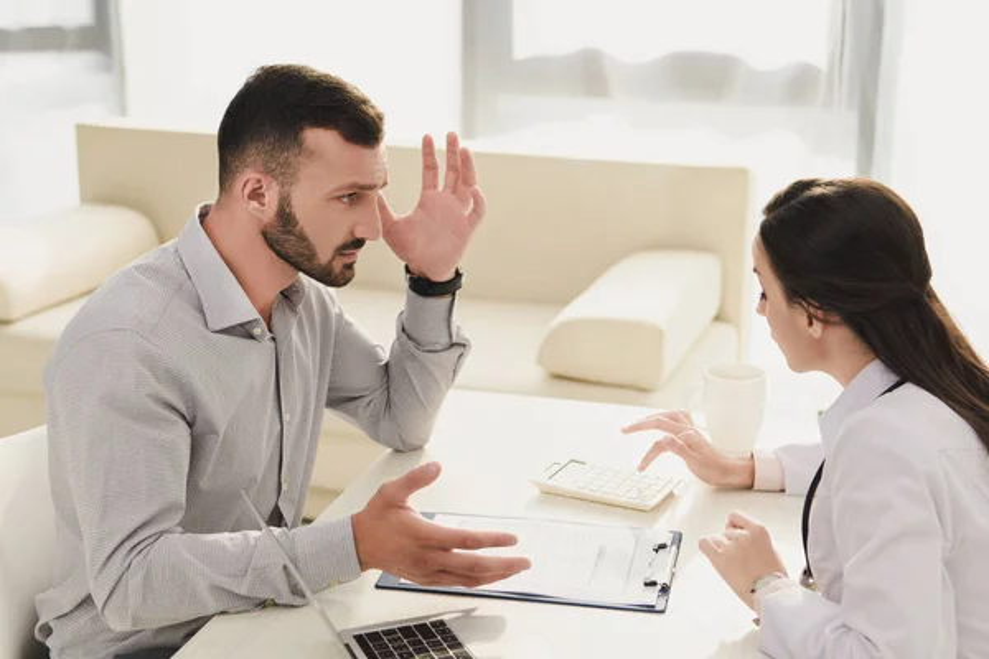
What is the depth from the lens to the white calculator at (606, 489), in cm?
289.3
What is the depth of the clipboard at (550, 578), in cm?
266.5
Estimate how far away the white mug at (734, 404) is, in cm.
301.0
